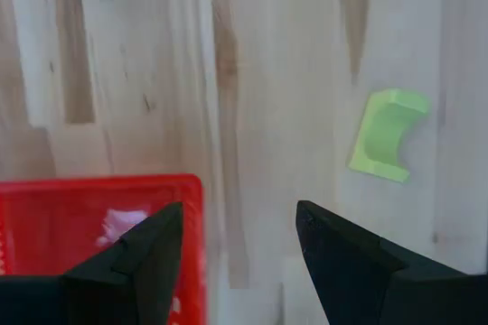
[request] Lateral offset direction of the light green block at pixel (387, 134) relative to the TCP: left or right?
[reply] Right, no doubt.
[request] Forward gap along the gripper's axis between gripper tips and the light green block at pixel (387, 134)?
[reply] 12.6 cm in the pointing direction.
